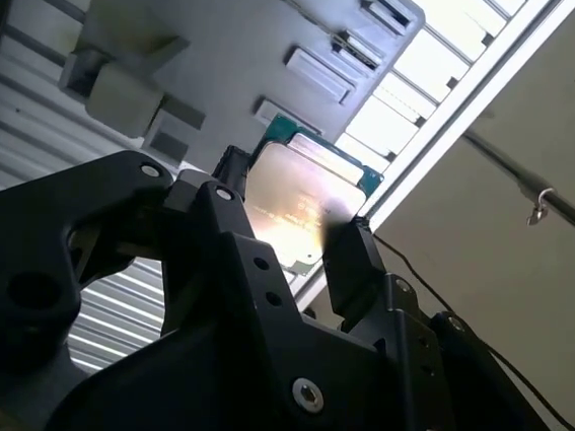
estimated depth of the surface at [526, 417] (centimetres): 9
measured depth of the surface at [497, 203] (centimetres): 133
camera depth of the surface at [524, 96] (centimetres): 117
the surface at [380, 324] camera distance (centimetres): 10
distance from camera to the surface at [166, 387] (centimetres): 6
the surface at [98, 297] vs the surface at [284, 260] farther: surface at [98, 297]
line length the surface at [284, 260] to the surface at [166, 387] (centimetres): 10
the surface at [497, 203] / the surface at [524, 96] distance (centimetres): 35
